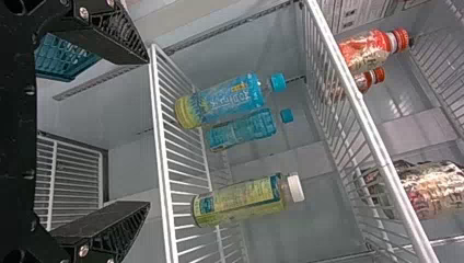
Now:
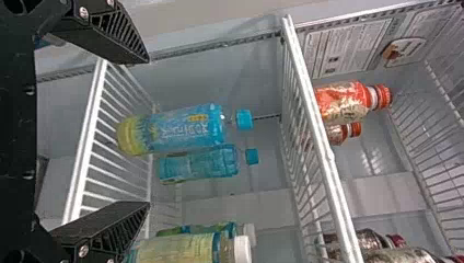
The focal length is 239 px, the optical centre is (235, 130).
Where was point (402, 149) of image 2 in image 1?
[428, 87]
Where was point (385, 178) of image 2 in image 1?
[414, 117]
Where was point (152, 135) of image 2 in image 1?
[204, 108]
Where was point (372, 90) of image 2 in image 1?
[391, 35]
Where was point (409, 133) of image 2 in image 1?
[434, 70]
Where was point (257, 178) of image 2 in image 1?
[292, 136]
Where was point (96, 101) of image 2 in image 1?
[157, 88]
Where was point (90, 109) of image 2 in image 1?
[153, 95]
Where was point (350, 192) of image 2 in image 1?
[381, 135]
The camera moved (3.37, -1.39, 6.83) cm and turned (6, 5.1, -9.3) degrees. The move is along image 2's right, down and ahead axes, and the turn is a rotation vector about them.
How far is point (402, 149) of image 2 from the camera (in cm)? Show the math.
In image 1: (428, 87)
Lens distortion: small
Without the rotation = (428, 87) rotated by (-6, -5.1, 9.3) degrees = (396, 142)
Parallax in y = 142 − 149 = -7 px, too small to triangulate
Depth ≈ 57.8 cm
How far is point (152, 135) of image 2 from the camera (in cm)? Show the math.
In image 1: (204, 108)
Lens distortion: small
Without the rotation = (204, 108) rotated by (-6, -5.1, 9.3) degrees = (184, 126)
Parallax in x = 184 − 152 = 32 px
Pixels from centre = 184 − 235 = -51 px
Depth = (focal length × move right − pixels from centre × move ahead) / parallax = (239 × 3.37 − (-51) × 6.83) / 32 = (805.43 − (-348.33)) / 32 = 1153.76 / 32 = 36.1 cm
